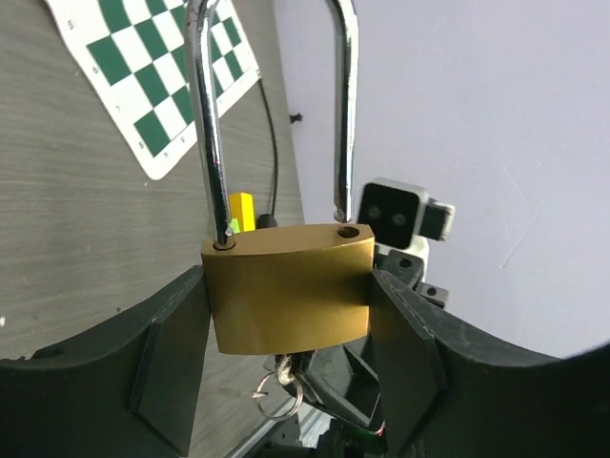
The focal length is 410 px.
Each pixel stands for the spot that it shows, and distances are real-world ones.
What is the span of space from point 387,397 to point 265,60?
66.6 cm

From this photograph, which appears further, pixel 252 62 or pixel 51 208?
pixel 252 62

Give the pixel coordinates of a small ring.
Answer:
(278,399)

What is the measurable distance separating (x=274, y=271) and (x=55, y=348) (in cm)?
6.7

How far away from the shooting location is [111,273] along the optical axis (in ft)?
1.112

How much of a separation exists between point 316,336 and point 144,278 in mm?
276

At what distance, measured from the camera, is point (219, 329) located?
5.54 inches

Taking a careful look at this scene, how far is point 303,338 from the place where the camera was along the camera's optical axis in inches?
5.46

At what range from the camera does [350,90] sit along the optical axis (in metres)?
0.129

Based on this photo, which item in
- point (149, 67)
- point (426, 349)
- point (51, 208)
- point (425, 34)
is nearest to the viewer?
point (426, 349)

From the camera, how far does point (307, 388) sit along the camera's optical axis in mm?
172

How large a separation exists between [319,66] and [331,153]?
164 mm

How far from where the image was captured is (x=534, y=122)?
644 mm

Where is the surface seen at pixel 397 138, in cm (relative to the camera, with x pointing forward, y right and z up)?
(71.8, 16.1, 15.6)

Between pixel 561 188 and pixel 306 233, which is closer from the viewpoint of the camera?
pixel 306 233

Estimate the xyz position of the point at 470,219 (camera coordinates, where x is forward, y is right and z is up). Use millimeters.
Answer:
(679, 271, 15)

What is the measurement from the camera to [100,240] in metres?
0.333

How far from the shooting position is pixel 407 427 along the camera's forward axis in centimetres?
9.0

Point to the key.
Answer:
[288,366]
